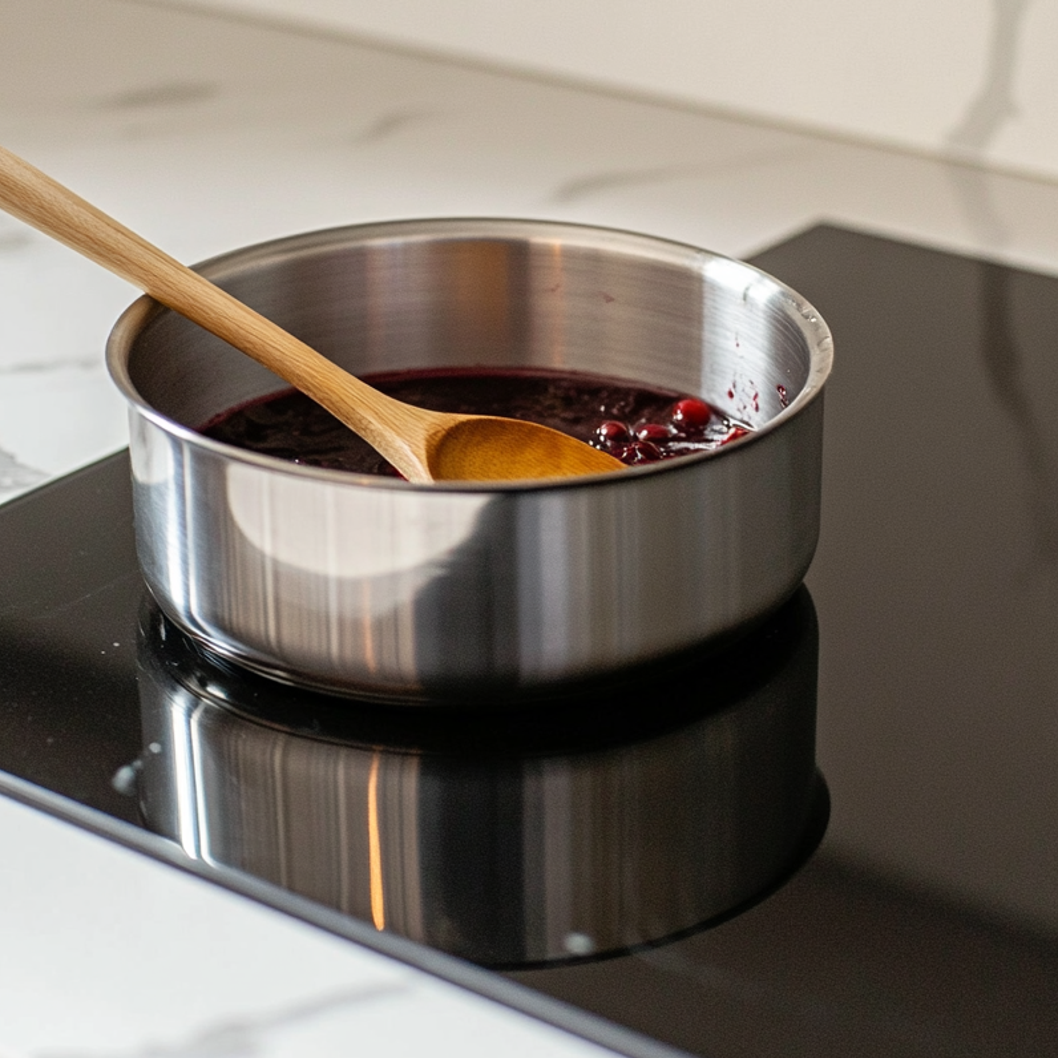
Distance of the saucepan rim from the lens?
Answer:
~0.921m
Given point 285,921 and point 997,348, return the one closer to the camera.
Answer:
Point 285,921
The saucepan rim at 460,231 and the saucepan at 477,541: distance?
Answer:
~0.198m
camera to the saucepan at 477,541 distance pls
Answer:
~0.744m
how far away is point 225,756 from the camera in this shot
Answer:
~0.787m
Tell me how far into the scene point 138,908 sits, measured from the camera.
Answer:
~0.728m
